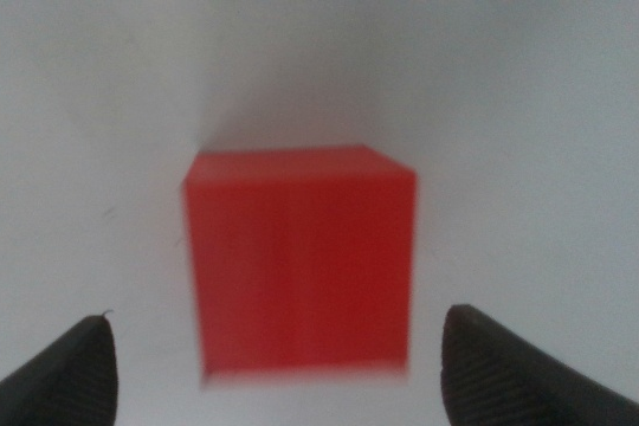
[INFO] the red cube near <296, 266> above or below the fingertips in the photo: above
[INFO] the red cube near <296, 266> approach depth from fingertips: 24 millimeters
